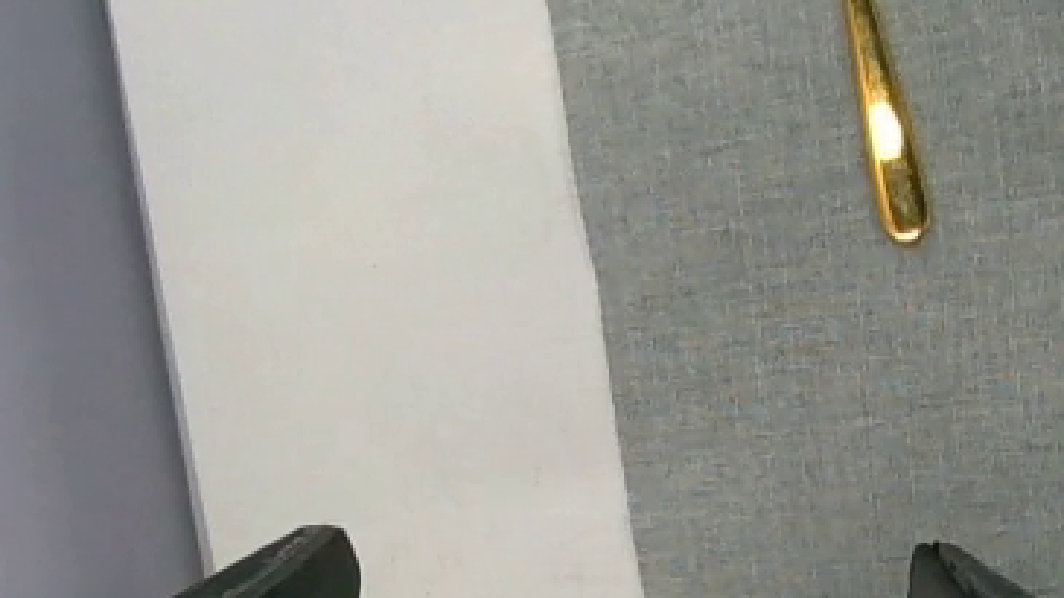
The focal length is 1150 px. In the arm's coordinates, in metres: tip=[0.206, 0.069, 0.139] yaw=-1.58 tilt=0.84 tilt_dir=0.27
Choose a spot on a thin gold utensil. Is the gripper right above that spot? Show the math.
Thin gold utensil: at (881, 100)
Going straight down, the gripper lands at: (812, 460)
Offset right in the image ≈ 0.014 m
Offset up in the image ≈ 0.084 m
Image right, in the arm's axes = (cos(yaw), sin(yaw)) = (cos(-1.58), sin(-1.58)) = (-0.009, -1.000)
Image up, in the arm's axes = (-sin(yaw), cos(yaw)) = (1.000, -0.009)
Move = offset right × image right + offset up × image up = 0.014 × (-0.009, -1.000) + 0.084 × (1.000, -0.009) = (0.084, -0.015) m
Target = tip + move = (0.206, 0.069) + (0.084, -0.015) = (0.290, 0.054) m
Distance to move = √(0.084² + (-0.015)²) = 0.085 m
Lined up (within 0.02 m)? 0.085 ≥ 0.02, so no
